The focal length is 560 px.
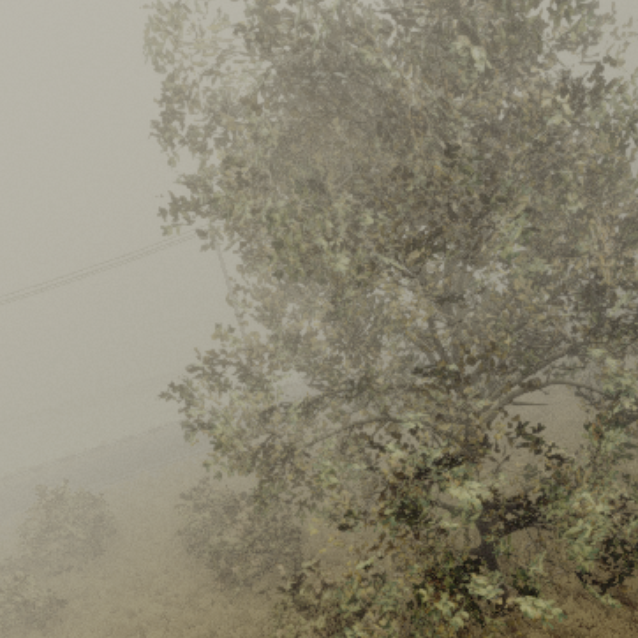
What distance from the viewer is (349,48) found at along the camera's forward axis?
30.6 feet

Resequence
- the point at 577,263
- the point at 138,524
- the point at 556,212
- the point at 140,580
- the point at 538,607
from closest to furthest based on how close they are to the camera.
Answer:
the point at 538,607 < the point at 556,212 < the point at 577,263 < the point at 140,580 < the point at 138,524

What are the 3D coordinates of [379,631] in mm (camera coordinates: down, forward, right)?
(5839, 9652, 1131)

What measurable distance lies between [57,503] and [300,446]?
14.7 metres

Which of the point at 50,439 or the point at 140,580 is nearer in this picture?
the point at 140,580

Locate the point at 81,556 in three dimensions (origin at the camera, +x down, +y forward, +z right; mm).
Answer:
(9981, 23021, -9822)

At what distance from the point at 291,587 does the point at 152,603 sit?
7892mm

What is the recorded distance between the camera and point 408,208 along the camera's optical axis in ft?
29.8

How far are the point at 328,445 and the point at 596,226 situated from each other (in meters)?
6.81

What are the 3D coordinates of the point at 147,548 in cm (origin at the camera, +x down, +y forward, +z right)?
(946, 2235, -696)

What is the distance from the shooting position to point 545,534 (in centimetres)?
1506

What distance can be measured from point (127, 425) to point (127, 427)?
37.7 inches

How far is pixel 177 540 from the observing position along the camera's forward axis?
72.5 ft

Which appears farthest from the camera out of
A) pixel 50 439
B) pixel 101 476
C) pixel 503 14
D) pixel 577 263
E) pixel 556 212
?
pixel 50 439

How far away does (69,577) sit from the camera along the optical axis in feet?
68.7

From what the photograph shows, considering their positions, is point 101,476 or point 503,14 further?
point 101,476

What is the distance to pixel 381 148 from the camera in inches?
391

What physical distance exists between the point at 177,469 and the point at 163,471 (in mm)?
1265

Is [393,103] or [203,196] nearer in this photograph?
[393,103]

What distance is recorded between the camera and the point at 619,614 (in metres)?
11.4
